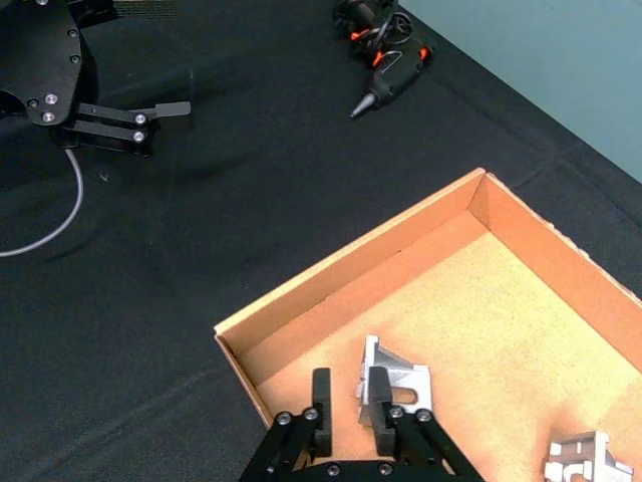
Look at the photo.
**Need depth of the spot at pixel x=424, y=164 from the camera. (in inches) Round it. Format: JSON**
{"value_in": 13}

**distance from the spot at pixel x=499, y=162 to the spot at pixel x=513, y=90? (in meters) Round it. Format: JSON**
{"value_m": 0.10}

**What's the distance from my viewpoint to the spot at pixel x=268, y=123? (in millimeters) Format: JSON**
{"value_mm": 342}

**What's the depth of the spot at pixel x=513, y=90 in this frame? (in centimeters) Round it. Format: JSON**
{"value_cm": 37}

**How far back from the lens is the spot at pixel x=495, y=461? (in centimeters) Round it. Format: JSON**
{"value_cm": 21}

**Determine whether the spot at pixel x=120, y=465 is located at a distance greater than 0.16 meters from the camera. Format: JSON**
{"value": true}

